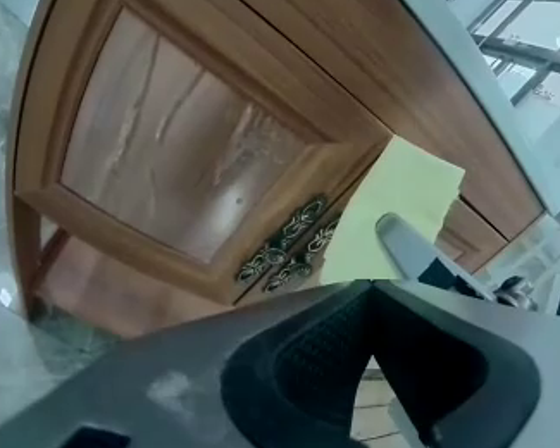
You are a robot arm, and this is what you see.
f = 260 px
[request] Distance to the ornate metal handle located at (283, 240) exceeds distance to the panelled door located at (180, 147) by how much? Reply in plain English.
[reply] Close to 0.050 metres.
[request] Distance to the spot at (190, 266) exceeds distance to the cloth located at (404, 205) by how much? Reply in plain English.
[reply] Close to 0.106 metres.
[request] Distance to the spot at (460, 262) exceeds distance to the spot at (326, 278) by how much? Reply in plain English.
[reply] Close to 0.095 metres.
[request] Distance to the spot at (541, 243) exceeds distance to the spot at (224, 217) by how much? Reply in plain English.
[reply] Close to 1.060 metres.
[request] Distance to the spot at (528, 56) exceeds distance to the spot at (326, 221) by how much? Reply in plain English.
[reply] Close to 1.848 metres.
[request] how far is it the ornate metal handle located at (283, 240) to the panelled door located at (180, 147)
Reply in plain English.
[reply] That's roughly 0.124 metres.
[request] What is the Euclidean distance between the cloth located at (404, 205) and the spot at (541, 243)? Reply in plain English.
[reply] They're about 2.082 metres apart.
